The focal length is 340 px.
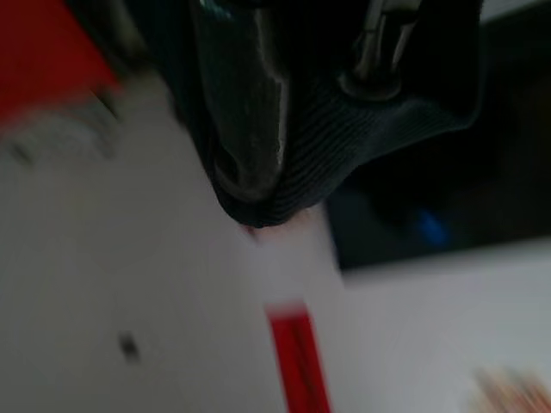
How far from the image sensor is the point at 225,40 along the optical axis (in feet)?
0.245

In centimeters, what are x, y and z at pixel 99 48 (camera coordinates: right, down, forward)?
(-46.4, -43.0, 90.8)

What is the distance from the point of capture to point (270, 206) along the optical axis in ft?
0.264

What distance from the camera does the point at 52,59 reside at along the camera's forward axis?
2.935 feet

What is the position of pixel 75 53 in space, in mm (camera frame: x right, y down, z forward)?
(-522, -411, 898)

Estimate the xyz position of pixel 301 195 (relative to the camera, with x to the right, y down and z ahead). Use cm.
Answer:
(0.6, -0.3, 7.8)

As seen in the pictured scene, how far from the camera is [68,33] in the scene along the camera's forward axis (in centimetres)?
87.4

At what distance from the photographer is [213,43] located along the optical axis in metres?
0.076

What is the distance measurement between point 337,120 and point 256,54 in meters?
0.023

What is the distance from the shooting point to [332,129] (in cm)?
7.6

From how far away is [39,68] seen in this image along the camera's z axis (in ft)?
2.961

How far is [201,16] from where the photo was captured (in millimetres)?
75

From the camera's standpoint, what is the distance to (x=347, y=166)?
7.8cm
